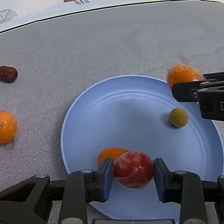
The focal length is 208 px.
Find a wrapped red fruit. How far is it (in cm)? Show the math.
Location: (133, 169)
Edge pixels: (133, 150), (133, 188)
Span in pixels = 188 − 150 = 38 px
Actual span ≈ 2.7 cm
Depth = focal length × actual span / span in pixels = 208 × 2.7 / 38 = 14.8 cm
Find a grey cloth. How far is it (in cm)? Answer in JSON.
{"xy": [112, 43], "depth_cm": 34.9}
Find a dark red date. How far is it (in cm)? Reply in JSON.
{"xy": [6, 73], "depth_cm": 24.6}
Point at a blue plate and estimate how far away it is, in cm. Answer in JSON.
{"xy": [112, 119], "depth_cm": 25.8}
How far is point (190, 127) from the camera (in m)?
0.28
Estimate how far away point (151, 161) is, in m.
0.15
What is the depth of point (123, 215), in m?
0.19
